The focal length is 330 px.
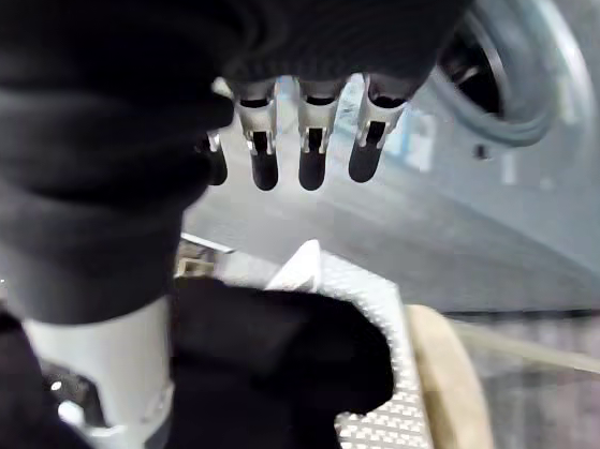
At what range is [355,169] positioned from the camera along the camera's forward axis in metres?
0.172

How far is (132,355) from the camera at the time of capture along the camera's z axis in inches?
2.75

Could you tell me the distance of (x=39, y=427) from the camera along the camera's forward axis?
5.38 inches

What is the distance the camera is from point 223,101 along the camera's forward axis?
0.065 m

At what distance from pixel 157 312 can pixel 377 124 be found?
108 millimetres

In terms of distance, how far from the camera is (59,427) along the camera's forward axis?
0.460ft

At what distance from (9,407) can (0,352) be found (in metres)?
0.031

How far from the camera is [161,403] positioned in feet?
0.272

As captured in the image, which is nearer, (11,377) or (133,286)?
(133,286)

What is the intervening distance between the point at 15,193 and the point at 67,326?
0.026 meters

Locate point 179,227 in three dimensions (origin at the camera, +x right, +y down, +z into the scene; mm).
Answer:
(-24, 1, 68)

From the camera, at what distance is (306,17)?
0.061 m

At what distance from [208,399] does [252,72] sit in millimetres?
165

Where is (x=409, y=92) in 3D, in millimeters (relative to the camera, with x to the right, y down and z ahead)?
(35, -42, 111)

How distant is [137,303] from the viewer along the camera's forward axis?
0.066m

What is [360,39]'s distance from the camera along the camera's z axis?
2.67 inches

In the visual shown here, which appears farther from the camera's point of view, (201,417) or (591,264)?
(591,264)

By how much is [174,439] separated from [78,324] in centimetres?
12.8

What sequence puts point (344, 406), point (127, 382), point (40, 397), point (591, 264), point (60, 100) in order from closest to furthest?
point (60, 100), point (127, 382), point (40, 397), point (344, 406), point (591, 264)

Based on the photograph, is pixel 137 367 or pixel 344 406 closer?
pixel 137 367

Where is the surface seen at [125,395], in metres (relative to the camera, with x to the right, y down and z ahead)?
(-0.039, 0.038, 0.073)

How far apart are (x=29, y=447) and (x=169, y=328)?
116 mm

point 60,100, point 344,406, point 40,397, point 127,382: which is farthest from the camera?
point 344,406
